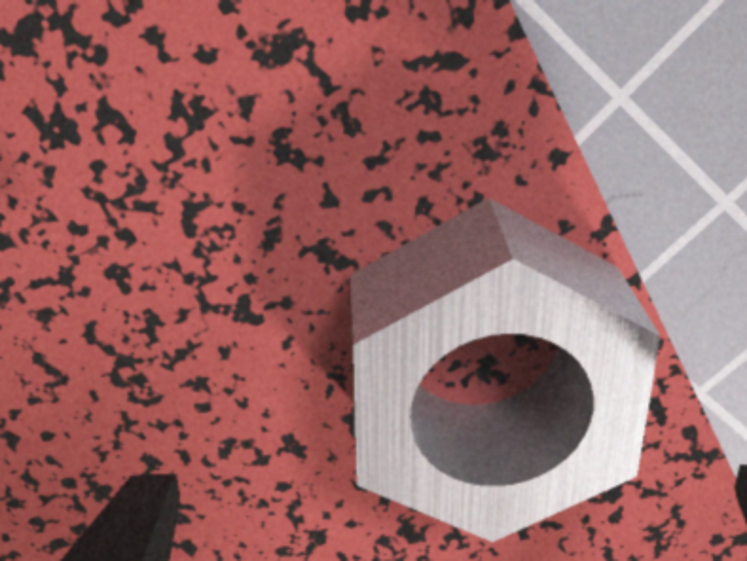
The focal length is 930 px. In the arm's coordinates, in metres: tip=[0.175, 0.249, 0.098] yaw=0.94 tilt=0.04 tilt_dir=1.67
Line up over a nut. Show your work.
Nut: at (526, 431)
Where the gripper would land: (433, 353)
Error right in the picture ~ 0.012 m
Error up in the picture ~ -0.008 m
Picture right, in the arm's axes = (cos(yaw), sin(yaw)) = (cos(0.94), sin(0.94)) = (0.590, 0.808)
Picture up, in the arm's axes = (-sin(yaw), cos(yaw)) = (-0.808, 0.590)
Move = error right * picture right + error up * picture up = 0.012 * (0.590, 0.808) + (-0.008) * (-0.808, 0.590) = (0.014, 0.005) m
Goal = tip + move = (0.175, 0.249) + (0.014, 0.005) = (0.189, 0.254) m
Distance to move = sqrt(0.014**2 + 0.005**2) = 0.015 m
Lined up already (within 0.02 m)? 0.015 < 0.02, so yes
